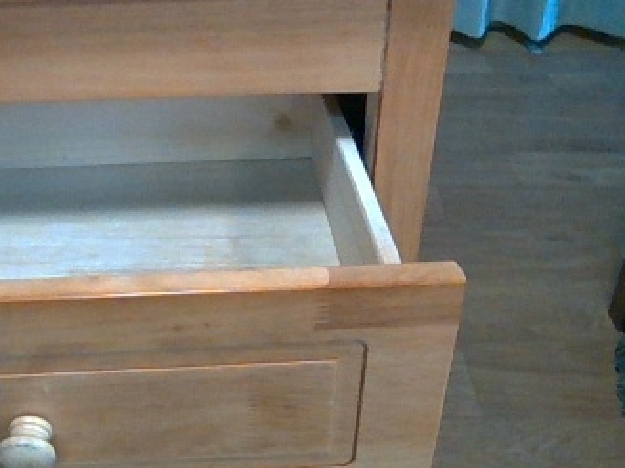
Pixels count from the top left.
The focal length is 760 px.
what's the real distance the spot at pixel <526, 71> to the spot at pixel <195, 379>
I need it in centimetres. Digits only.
135.9

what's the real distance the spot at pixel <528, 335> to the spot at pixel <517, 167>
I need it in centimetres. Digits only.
39.6

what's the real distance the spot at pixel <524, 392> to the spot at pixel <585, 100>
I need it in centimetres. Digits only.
78.9

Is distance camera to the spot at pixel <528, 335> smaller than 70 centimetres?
No.

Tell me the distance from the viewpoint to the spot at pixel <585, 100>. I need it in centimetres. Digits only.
144.0

